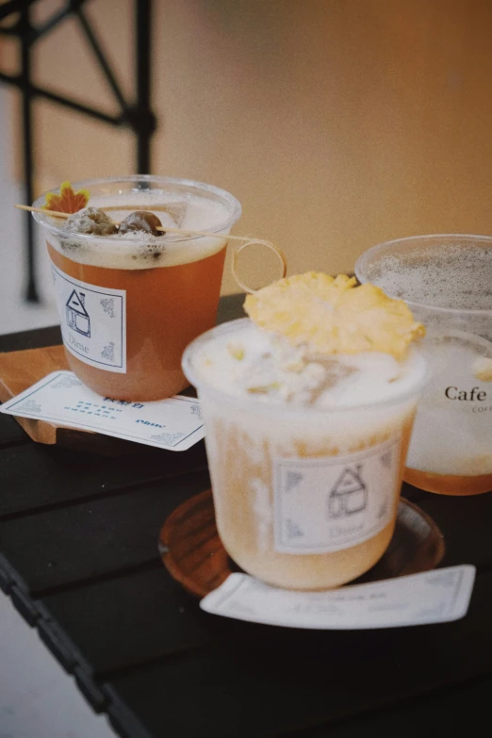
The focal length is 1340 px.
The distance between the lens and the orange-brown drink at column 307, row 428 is 501 millimeters.
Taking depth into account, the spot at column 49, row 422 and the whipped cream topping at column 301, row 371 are 181 millimeters apart.
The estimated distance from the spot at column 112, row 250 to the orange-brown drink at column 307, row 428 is 186 millimeters.
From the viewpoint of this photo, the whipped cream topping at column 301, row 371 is 517 millimeters away.
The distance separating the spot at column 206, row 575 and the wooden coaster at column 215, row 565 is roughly 8 millimeters.
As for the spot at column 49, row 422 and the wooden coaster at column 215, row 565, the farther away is the spot at column 49, row 422.
